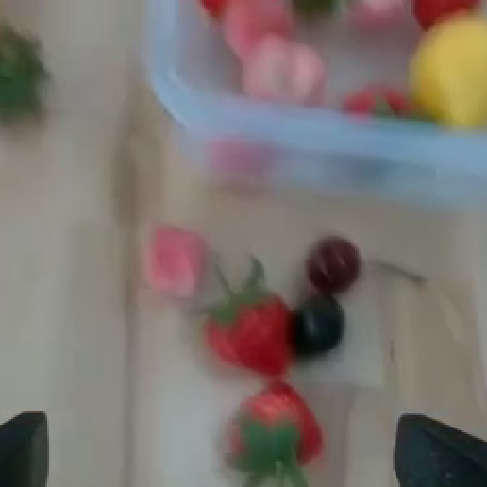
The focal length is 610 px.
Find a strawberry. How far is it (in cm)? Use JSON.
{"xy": [250, 318], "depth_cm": 21.9}
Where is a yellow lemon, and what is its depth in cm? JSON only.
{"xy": [469, 53], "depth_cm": 24.4}
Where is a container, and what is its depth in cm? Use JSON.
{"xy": [480, 165], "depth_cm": 20.2}
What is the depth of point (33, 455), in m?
0.095
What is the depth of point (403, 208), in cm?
26.7
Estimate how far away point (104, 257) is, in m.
0.251
